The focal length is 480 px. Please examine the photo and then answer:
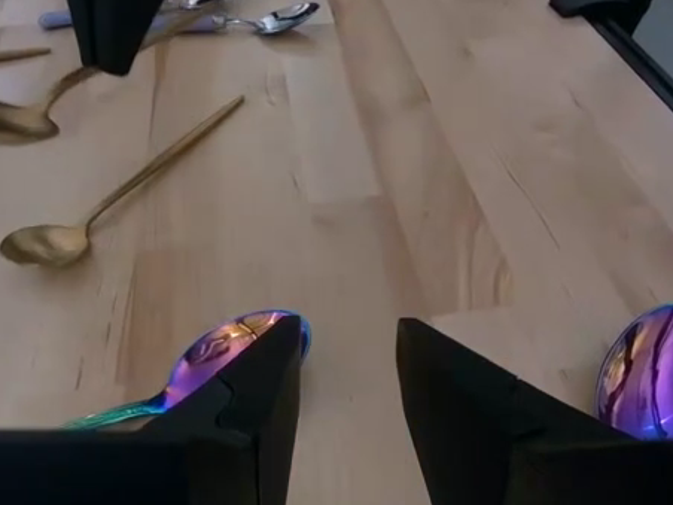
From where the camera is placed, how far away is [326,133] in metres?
0.300

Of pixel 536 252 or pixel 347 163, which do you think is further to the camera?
pixel 347 163

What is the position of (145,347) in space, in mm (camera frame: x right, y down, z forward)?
(-86, 43, 210)

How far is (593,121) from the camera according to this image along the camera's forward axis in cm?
31.1

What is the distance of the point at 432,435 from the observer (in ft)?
0.277

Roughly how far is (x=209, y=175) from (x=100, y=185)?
63mm

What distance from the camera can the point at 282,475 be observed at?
80 millimetres

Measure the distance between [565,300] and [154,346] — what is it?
0.624 ft

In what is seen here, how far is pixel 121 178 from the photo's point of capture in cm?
27.5

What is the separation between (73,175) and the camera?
27.6 cm

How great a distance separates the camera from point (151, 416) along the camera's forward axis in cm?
19.0

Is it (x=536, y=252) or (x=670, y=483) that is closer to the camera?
(x=670, y=483)

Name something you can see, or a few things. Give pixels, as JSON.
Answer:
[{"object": "iridescent spoon", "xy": [233, 346]}]

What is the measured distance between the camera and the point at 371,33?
371mm

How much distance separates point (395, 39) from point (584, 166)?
16.8 centimetres

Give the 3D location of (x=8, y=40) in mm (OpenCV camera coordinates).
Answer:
(-258, -166, 366)

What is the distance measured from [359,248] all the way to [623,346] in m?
0.120

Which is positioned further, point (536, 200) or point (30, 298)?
point (536, 200)
